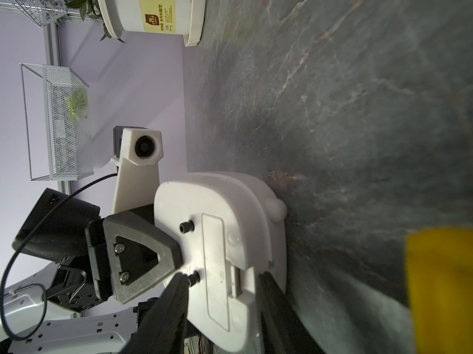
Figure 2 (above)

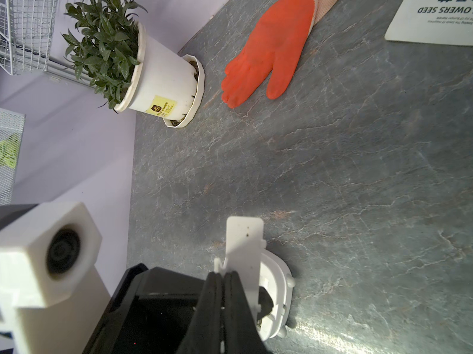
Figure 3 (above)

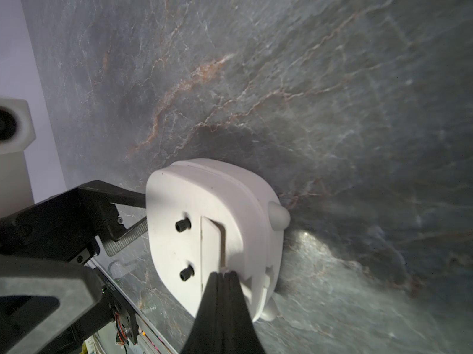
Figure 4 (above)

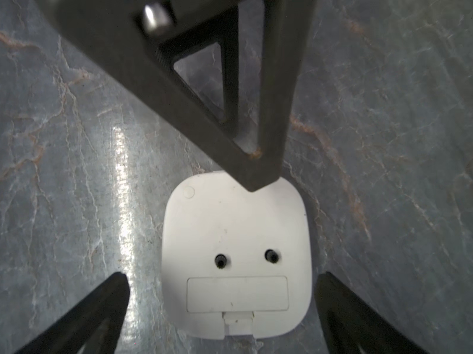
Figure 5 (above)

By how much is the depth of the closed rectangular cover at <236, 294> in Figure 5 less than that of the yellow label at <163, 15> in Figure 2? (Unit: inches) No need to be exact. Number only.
7

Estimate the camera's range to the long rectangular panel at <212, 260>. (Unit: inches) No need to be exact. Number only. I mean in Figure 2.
4

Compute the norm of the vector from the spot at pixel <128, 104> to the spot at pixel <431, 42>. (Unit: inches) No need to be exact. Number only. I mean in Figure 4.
9

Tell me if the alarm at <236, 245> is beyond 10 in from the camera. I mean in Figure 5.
No

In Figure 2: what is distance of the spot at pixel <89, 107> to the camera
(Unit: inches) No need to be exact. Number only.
22

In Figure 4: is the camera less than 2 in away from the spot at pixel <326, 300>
No

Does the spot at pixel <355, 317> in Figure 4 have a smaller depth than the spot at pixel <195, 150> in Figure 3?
Yes

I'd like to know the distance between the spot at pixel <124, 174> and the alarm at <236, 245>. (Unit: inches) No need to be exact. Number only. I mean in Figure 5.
4

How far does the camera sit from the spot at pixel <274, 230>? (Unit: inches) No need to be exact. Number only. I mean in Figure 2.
4

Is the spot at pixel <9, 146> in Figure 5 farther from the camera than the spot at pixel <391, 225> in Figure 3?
No

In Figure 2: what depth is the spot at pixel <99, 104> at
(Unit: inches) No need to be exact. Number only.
23

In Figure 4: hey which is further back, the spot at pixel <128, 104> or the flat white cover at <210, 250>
spot at pixel <128, 104>

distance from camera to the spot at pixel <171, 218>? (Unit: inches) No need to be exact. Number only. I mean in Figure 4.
5

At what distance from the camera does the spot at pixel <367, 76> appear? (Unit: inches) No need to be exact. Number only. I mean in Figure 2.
3

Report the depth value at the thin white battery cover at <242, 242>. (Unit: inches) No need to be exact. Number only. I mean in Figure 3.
4

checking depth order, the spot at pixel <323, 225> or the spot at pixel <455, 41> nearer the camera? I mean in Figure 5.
spot at pixel <323, 225>

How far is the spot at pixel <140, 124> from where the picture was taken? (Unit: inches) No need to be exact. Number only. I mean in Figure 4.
8

